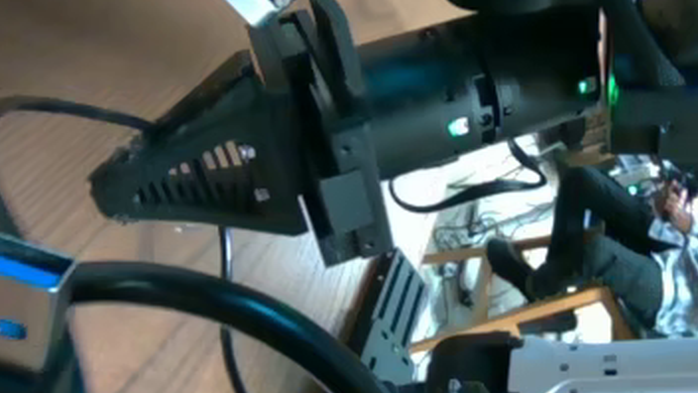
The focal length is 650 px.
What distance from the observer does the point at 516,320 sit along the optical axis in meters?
1.956

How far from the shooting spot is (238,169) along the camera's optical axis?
0.251 m

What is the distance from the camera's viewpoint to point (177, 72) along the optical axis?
1.695 ft

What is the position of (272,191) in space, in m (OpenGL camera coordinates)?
(-0.028, 0.002, -0.247)

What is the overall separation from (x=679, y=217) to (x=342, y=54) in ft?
5.995

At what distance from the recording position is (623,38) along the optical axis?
0.217 metres

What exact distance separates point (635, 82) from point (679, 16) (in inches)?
1.61

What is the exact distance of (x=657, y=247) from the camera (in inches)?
70.77

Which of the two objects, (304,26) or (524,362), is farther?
(524,362)

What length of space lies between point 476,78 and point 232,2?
93 mm

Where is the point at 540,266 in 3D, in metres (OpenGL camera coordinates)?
(0.615, -0.226, -2.013)

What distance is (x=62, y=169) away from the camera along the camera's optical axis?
41.3cm

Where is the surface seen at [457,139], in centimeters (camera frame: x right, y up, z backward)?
(4.3, 2.2, -25.0)

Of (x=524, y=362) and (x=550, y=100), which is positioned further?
(x=524, y=362)

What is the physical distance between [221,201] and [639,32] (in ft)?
0.551

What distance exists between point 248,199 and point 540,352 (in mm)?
252

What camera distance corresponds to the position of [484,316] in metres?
2.286

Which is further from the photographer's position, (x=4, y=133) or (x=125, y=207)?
(x=4, y=133)

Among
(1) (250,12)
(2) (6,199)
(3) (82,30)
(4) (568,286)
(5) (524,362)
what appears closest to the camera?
(1) (250,12)

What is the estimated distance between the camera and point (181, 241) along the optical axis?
0.469 meters

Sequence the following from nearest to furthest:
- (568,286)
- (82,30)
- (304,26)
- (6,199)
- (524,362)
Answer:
(304,26)
(6,199)
(524,362)
(82,30)
(568,286)

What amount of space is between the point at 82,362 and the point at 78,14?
23.2cm

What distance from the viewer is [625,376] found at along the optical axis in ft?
1.244
